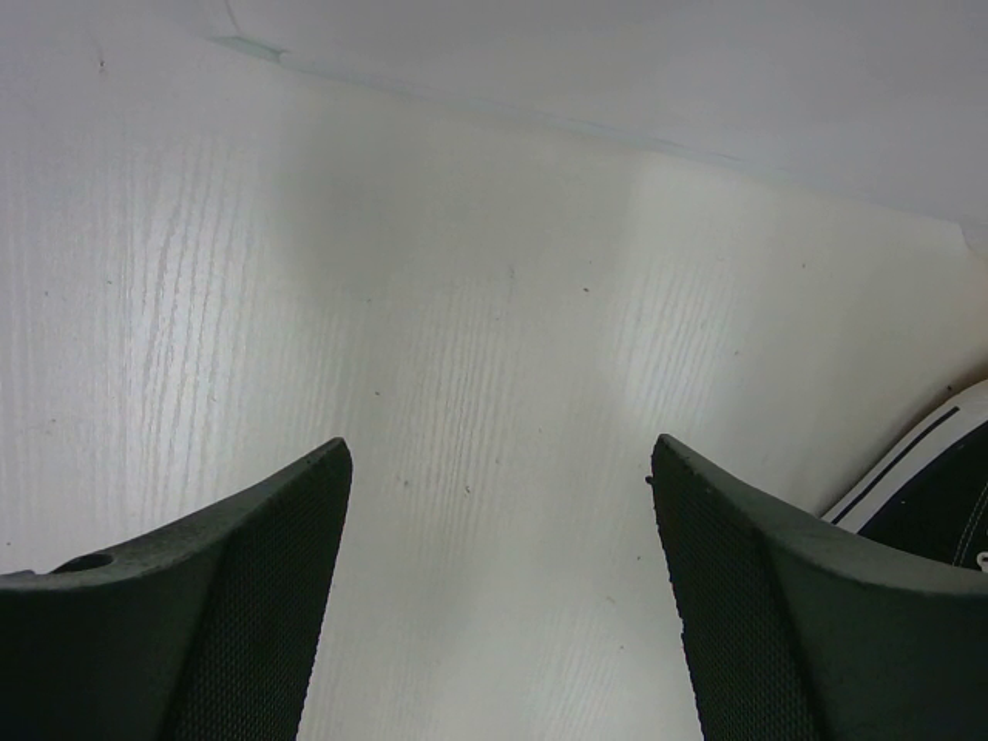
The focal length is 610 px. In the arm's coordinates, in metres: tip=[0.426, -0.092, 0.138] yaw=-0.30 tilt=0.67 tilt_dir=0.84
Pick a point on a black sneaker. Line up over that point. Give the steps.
Black sneaker: at (920, 502)
Spot straight below the gripper: (409, 339)
Offset right in the image ≈ 0.291 m
Offset up in the image ≈ -0.114 m
Image right, in the arm's axes = (cos(yaw), sin(yaw)) = (cos(-0.30), sin(-0.30)) = (0.955, -0.296)
Image up, in the arm's axes = (-sin(yaw), cos(yaw)) = (0.296, 0.955)
Move = offset right * image right + offset up * image up = 0.291 * (0.955, -0.296) + (-0.114) * (0.296, 0.955) = (0.244, -0.195) m
Target = tip + move = (0.426, -0.092) + (0.244, -0.195) = (0.670, -0.287) m
Distance to move = sqrt(0.244^2 + (-0.195)^2) = 0.312 m
Lined up to begin with (within 0.02 m)? 0.312 >= 0.02, so no
